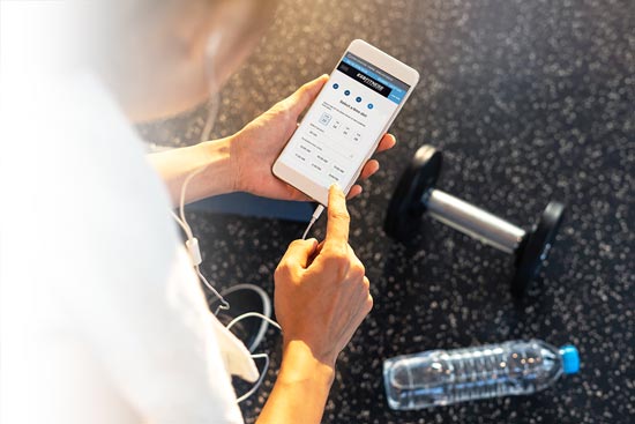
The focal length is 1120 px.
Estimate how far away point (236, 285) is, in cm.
128.4
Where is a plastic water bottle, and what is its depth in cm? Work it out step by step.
Location: (476, 372)
Endpoints: (386, 384), (577, 358)
Size in pixels = sqrt((577 - 386)^2 + (384 - 358)^2) = 193 px
Real size ≈ 21.6 cm
Depth = focal length * real size / size in pixels = 1120 * 21.6 / 193 = 125.3 cm
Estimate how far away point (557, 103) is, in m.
1.42
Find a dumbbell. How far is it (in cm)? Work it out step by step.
Location: (468, 217)
Endpoints: (398, 187), (548, 252)
Size in pixels = sqrt((548 - 398)^2 + (252 - 187)^2) = 163 px
Real size ≈ 18.3 cm
Depth = focal length * real size / size in pixels = 1120 * 18.3 / 163 = 125.7 cm
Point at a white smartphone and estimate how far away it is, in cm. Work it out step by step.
Location: (345, 121)
Endpoints: (298, 188), (391, 57)
Size in pixels = sqrt((391 - 298)^2 + (188 - 57)^2) = 161 px
Real size ≈ 15.7 cm
Depth = focal length * real size / size in pixels = 1120 * 15.7 / 161 = 109.2 cm
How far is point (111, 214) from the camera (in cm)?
77.9
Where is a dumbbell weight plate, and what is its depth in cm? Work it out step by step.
Location: (412, 193)
Endpoints: (394, 238), (432, 147)
Size in pixels = sqrt((432 - 394)^2 + (238 - 147)^2) = 99 px
Real size ≈ 11.0 cm
Depth = focal length * real size / size in pixels = 1120 * 11.0 / 99 = 124.4 cm
